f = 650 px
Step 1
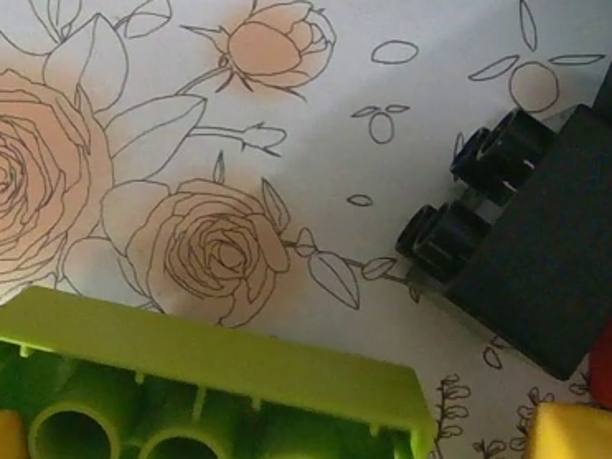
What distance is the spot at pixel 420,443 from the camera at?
3.2 inches
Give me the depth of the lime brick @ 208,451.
3.5 inches
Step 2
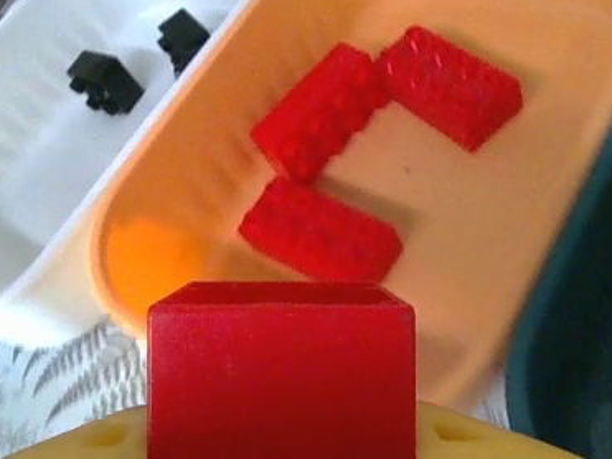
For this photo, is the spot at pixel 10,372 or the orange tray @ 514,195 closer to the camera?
The orange tray @ 514,195
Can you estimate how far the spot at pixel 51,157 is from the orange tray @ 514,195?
10.5 inches
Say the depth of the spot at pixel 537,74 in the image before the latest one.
4.6 inches
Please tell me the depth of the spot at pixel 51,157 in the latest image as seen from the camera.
15.0 inches
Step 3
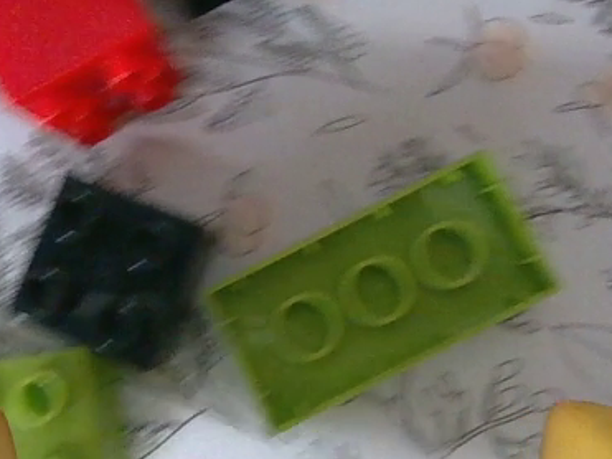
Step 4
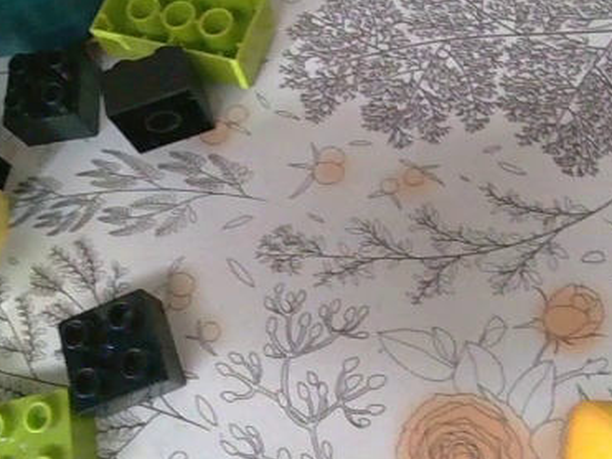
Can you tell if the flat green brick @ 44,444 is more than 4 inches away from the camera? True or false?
True
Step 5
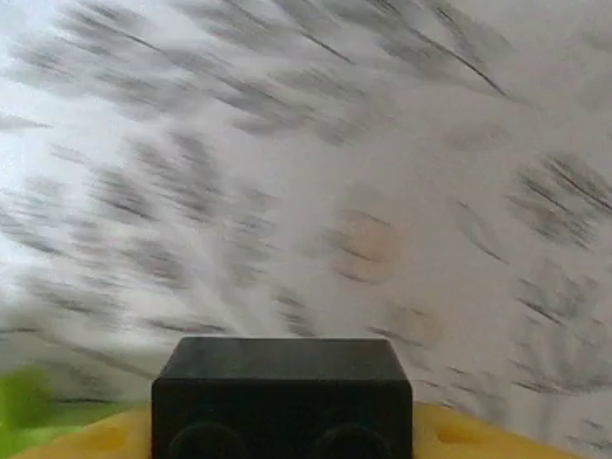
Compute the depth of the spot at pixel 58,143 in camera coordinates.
5.6 inches
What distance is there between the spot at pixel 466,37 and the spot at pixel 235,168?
2.2 inches
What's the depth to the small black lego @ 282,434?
2.9 inches
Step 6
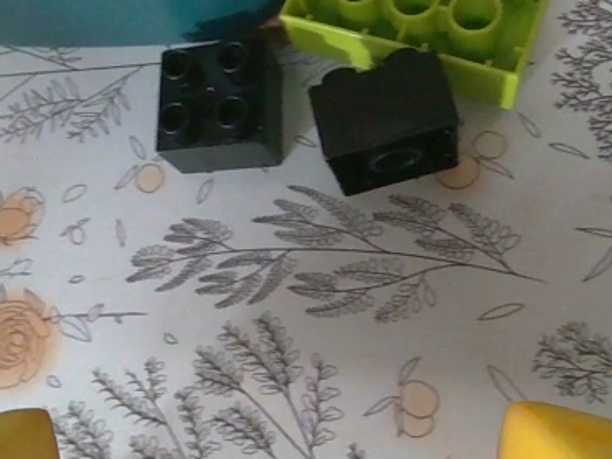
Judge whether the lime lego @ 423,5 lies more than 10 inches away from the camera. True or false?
False
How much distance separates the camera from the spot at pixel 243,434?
6.7 inches
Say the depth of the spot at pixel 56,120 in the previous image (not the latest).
5.6 inches
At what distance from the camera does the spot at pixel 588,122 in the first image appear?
3.4 inches
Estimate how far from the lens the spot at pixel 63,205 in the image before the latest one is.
5.6 inches
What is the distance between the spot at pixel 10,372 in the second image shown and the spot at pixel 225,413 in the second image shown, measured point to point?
11.0 inches
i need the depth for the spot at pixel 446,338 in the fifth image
5.1 inches
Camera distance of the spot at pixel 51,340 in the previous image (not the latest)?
5.6 inches
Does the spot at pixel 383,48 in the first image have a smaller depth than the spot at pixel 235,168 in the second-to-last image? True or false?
True
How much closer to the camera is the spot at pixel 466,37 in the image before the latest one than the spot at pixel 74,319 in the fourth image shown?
2.9 inches
